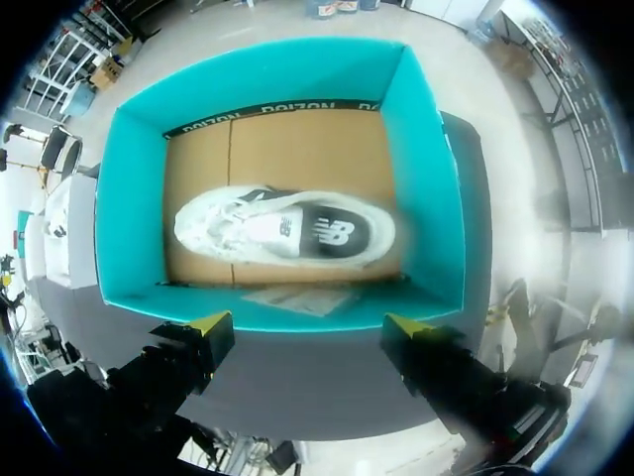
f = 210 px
Operator: the depth at pixel [349, 153]? A rough figure will do. Don't use digits.
Robot: Twenty-nine centimetres
Operator: How far from pixel [206, 140] is pixel [168, 155]? A rough figure will do. Don't use digits.
Robot: Nine centimetres
Operator: Checking: how far is pixel [168, 155] from my camera right now? A rough figure will do. Don't use digits.
Robot: Thirty-one centimetres
Operator: Tell which is farther away: pixel [439, 302] or pixel [253, 90].
Robot: Pixel [253, 90]
Operator: Estimate the true distance between pixel [253, 316] and pixel [439, 302]. A rough figure will do. Don't use digits.
Robot: Seventeen centimetres
Operator: How far away does pixel [328, 305] sit from the point where this was shot? A rough figure will do. Don't use digits.
Robot: Nineteen centimetres
Operator: which one is more distant pixel [206, 140] or pixel [253, 316]
Robot: Pixel [206, 140]
